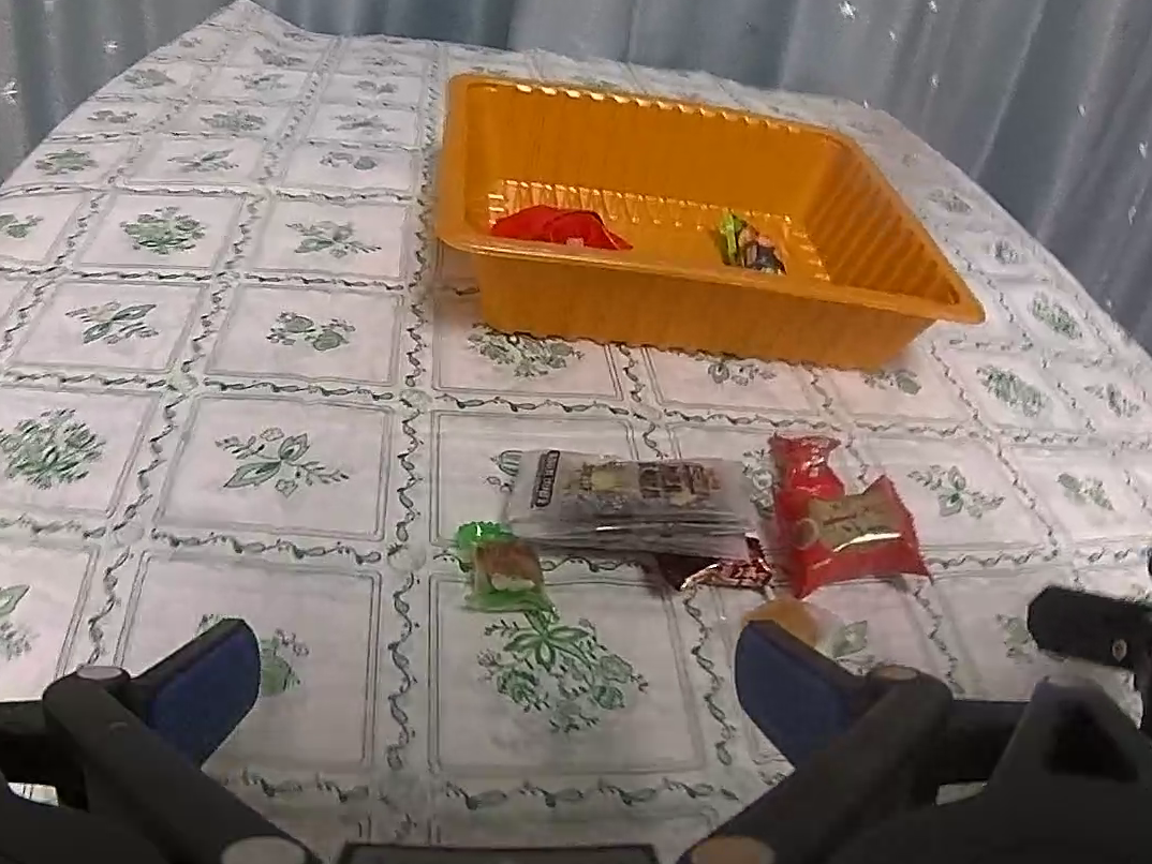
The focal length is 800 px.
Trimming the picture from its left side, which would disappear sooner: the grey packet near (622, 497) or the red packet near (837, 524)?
the grey packet
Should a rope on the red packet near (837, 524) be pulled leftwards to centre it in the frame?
yes
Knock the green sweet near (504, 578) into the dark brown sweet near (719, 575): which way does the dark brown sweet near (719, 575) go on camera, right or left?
right
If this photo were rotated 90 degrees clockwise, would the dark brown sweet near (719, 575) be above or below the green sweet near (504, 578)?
below
